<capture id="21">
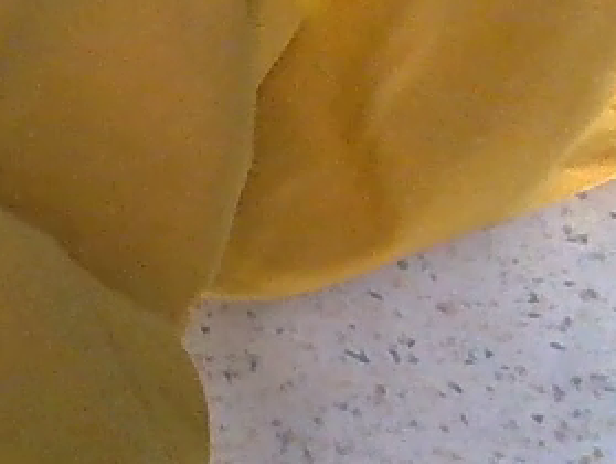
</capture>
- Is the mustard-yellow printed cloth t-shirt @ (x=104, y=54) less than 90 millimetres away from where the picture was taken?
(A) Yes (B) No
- (B) No
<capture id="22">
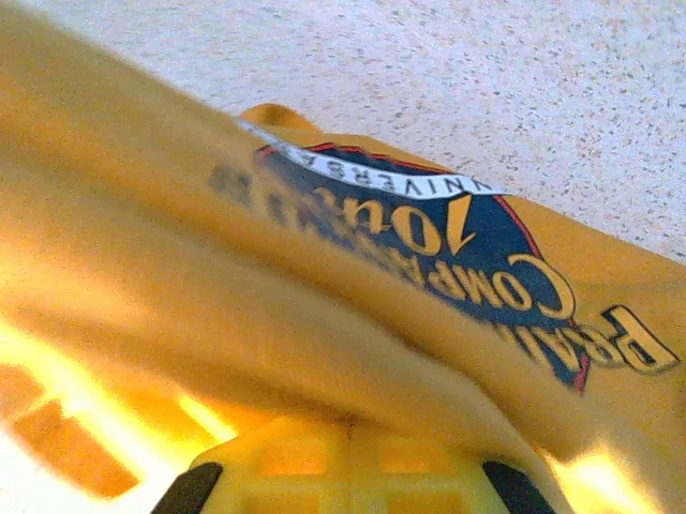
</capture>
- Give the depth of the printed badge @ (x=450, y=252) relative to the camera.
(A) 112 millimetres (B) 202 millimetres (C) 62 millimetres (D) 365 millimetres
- (B) 202 millimetres
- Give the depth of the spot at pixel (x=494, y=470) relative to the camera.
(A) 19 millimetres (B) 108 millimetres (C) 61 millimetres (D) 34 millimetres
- (C) 61 millimetres
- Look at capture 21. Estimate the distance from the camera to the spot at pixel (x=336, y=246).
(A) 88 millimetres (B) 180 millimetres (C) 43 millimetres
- (B) 180 millimetres
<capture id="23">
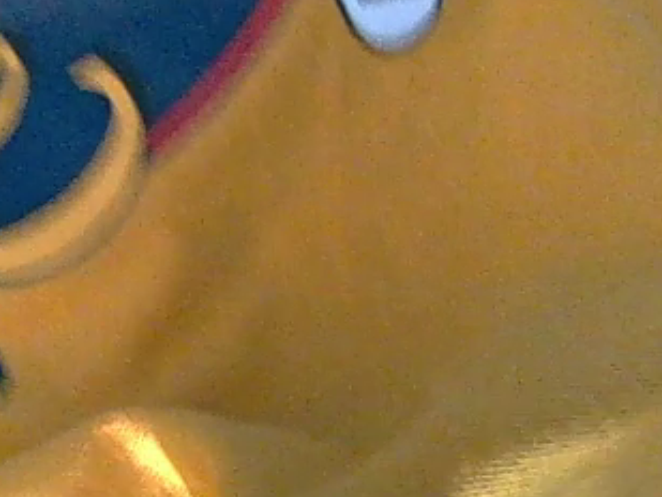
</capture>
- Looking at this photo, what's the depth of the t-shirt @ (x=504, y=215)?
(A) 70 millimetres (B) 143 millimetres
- (B) 143 millimetres
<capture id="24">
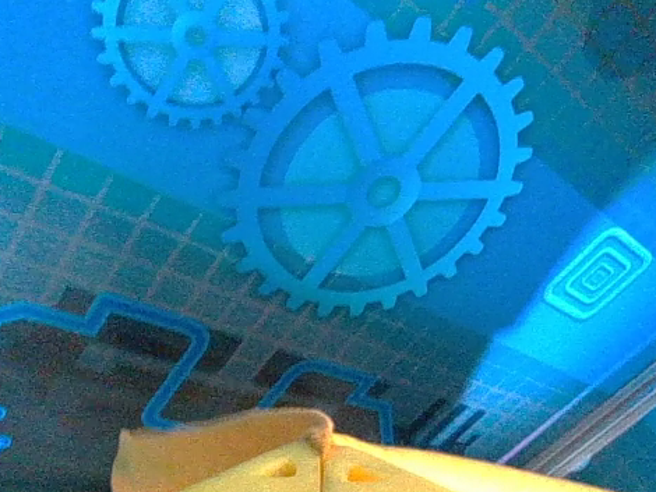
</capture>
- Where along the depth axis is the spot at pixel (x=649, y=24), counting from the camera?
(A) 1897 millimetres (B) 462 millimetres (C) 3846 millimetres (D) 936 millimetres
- (B) 462 millimetres
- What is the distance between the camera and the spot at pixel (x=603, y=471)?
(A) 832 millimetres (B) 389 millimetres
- (A) 832 millimetres
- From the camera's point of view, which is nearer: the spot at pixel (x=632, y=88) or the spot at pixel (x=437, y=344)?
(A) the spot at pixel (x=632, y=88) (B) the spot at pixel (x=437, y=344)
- (A) the spot at pixel (x=632, y=88)
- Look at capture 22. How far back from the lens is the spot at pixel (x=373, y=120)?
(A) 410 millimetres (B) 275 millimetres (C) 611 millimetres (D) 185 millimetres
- (B) 275 millimetres
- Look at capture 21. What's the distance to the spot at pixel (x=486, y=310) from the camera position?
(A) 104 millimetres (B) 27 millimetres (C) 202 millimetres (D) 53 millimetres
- (C) 202 millimetres
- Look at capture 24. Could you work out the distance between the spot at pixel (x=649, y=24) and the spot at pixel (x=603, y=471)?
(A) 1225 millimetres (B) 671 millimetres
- (B) 671 millimetres
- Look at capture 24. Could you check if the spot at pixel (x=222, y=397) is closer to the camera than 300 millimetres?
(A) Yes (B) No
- (B) No
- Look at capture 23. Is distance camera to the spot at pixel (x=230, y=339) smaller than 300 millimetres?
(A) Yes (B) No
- (A) Yes
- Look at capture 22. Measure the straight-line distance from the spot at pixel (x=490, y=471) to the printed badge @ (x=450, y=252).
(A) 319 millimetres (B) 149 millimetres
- (B) 149 millimetres
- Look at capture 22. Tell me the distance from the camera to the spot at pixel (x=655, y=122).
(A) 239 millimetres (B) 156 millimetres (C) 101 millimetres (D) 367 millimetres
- (A) 239 millimetres
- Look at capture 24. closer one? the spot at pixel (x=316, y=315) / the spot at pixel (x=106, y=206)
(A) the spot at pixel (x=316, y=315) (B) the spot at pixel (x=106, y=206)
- (B) the spot at pixel (x=106, y=206)
